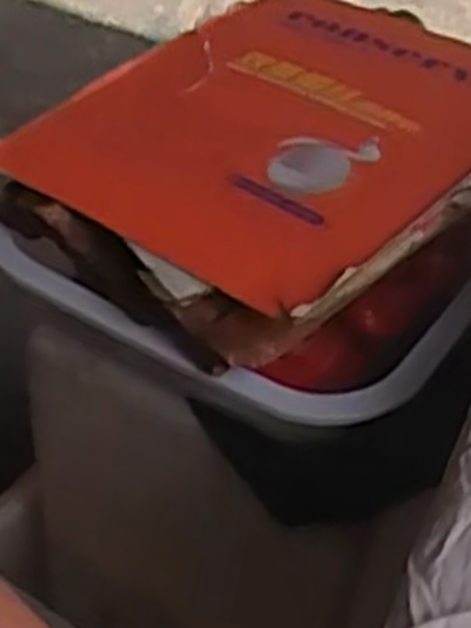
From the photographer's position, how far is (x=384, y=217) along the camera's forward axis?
581 mm

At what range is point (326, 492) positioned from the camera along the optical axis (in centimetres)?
60.1

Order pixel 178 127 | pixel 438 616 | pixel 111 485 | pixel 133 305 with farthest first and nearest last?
pixel 111 485 > pixel 178 127 > pixel 133 305 > pixel 438 616

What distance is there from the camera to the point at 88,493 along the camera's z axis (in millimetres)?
721

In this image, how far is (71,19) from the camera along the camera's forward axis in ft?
5.747

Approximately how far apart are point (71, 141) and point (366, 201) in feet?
0.606

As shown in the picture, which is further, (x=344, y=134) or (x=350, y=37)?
(x=350, y=37)

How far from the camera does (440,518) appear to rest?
428 millimetres

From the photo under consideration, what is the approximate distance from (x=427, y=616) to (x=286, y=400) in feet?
0.612

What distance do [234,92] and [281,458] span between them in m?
0.232

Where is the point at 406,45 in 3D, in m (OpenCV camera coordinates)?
(0.115, -0.179, 0.737)

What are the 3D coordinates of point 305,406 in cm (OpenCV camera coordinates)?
(3.7, 4.9, 55.3)

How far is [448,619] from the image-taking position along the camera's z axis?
383 mm

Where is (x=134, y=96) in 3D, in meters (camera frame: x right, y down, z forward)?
(-0.063, -0.134, 0.668)

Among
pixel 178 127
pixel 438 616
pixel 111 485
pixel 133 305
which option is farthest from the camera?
pixel 111 485

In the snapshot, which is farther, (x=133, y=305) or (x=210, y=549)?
(x=210, y=549)

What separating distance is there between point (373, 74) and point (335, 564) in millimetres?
316

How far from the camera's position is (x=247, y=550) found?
2.120ft

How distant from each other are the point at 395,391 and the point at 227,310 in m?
0.102

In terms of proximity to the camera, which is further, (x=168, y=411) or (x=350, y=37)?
(x=350, y=37)

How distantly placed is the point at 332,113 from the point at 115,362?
0.672 ft

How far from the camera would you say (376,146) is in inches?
24.90

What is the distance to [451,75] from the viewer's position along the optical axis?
28.07 inches
